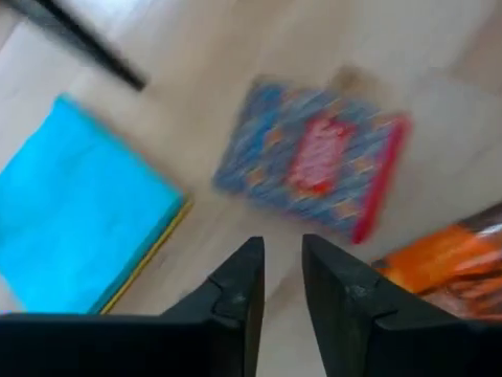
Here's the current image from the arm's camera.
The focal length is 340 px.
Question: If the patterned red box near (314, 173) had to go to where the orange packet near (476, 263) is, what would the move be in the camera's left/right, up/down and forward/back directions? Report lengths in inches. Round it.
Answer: 3 inches right, 2 inches down, 0 inches forward.

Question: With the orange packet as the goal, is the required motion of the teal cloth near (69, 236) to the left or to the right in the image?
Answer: Right.

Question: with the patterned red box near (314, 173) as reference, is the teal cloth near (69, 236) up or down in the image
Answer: Down.

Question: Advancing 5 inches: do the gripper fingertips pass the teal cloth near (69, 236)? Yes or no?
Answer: Yes.

